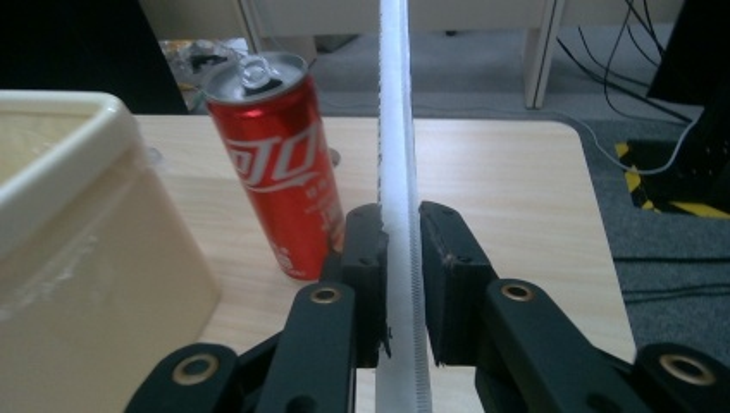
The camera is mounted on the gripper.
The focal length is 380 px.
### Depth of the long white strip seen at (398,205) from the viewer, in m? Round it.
Roughly 0.10 metres from the viewpoint.

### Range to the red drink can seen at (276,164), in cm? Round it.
Its depth is about 20 centimetres.

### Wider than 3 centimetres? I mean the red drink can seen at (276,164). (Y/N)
Y

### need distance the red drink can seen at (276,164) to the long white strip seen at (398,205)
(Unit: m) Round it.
My estimate is 0.11 metres.

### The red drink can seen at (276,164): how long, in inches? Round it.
close to 5 inches

